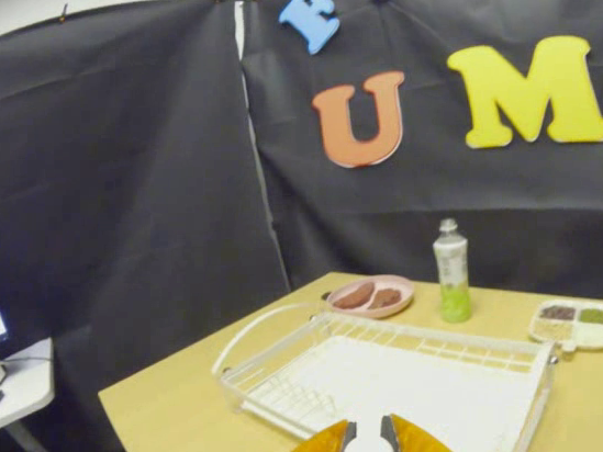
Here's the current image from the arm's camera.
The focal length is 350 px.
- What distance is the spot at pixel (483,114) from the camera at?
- The camera is 71.2 centimeters from the spot at pixel (483,114).
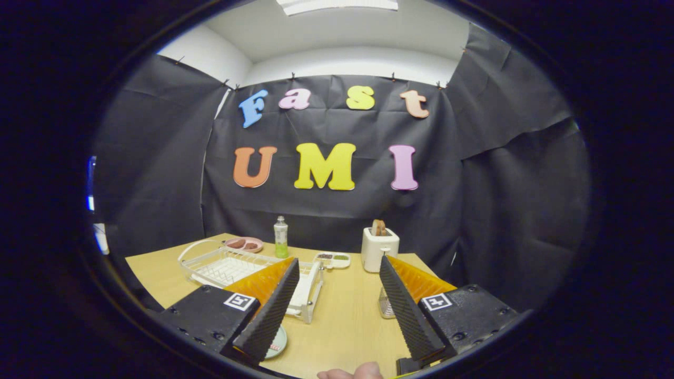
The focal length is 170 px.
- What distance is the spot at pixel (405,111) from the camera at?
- The camera is 92.3 centimeters from the spot at pixel (405,111).
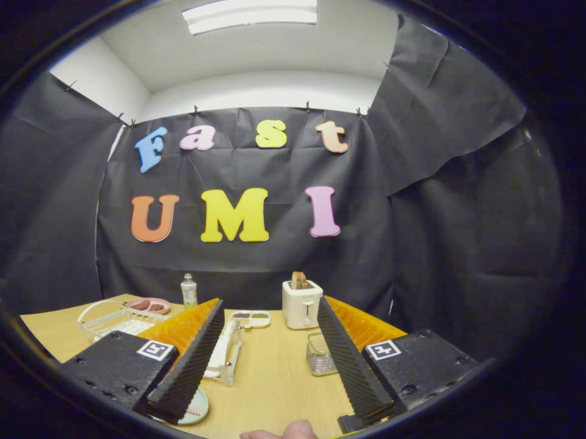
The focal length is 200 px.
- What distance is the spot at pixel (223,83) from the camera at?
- The camera is 122.4 centimeters from the spot at pixel (223,83).
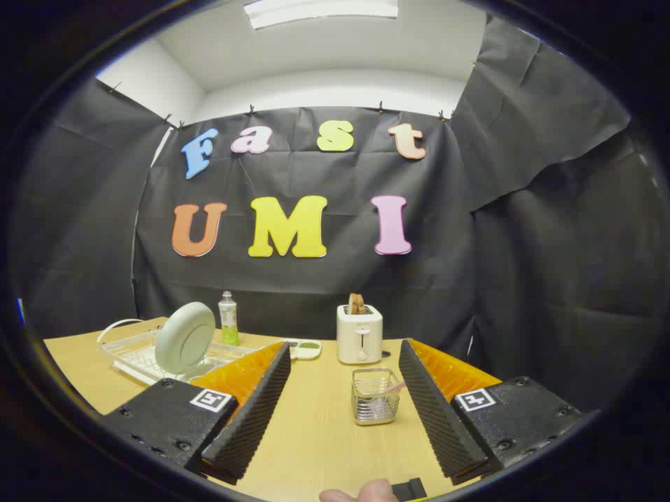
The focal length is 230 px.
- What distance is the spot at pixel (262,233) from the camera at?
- The camera is 93.5 centimeters from the spot at pixel (262,233).
